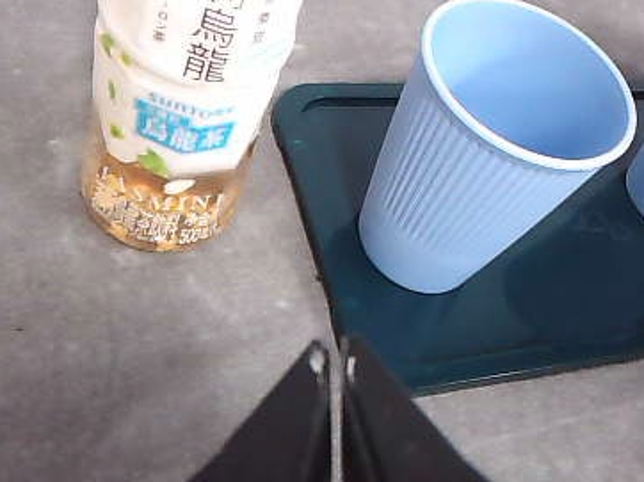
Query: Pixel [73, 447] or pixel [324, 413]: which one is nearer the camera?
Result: Pixel [324, 413].
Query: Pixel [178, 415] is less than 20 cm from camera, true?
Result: No.
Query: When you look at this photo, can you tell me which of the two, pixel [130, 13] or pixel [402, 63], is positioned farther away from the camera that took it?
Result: Pixel [402, 63].
